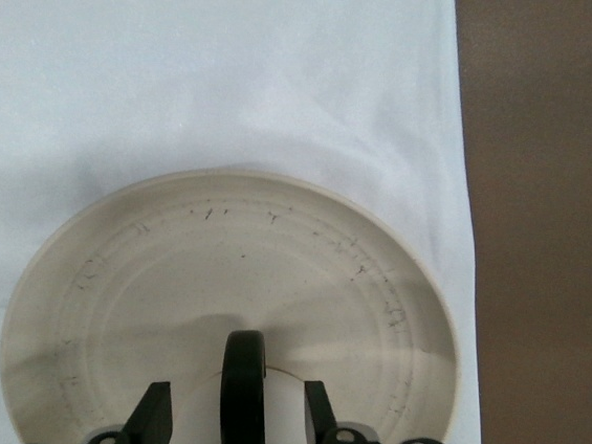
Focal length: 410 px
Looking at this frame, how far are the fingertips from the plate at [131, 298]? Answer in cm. The straight-line distance between the gripper tips and the plate at [131, 298] is 9 cm.
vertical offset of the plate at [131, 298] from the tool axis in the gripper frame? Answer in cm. The up/down move of the end effector in its own frame that lines it up with the plate at [131, 298] is 3 cm up.
